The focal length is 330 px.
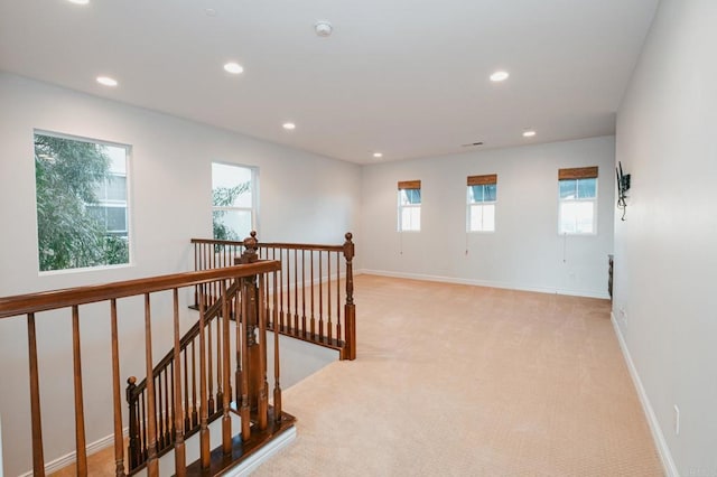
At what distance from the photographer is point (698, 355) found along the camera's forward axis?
1.39 m

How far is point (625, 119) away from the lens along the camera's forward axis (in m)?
3.46

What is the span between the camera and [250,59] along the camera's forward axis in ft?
9.30

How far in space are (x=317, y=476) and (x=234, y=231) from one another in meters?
4.16

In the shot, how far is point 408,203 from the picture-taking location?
728 centimetres

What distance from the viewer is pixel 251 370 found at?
6.21 ft

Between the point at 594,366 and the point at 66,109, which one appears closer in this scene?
the point at 594,366

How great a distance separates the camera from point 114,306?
120cm

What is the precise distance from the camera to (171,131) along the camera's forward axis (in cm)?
430

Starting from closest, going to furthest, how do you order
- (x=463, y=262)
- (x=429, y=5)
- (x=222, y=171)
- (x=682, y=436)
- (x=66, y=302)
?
(x=66, y=302) < (x=682, y=436) < (x=429, y=5) < (x=222, y=171) < (x=463, y=262)

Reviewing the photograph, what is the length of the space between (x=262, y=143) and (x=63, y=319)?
3.51m

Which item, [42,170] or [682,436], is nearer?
[682,436]

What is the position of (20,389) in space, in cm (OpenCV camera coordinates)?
(-315, 140, 310)

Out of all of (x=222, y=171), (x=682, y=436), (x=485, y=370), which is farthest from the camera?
(x=222, y=171)

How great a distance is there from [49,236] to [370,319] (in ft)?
11.7

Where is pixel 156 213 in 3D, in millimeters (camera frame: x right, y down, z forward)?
(-2512, -313, 4133)

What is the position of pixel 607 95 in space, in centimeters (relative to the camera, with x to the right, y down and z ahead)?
(271, -155, 362)

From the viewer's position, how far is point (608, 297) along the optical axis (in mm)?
5215

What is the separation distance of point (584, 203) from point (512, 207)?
1076mm

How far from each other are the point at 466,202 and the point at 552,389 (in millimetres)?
4441

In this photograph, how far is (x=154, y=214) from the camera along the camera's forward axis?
13.5 feet

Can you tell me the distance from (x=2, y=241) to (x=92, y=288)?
292 cm

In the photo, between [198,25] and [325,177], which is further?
[325,177]
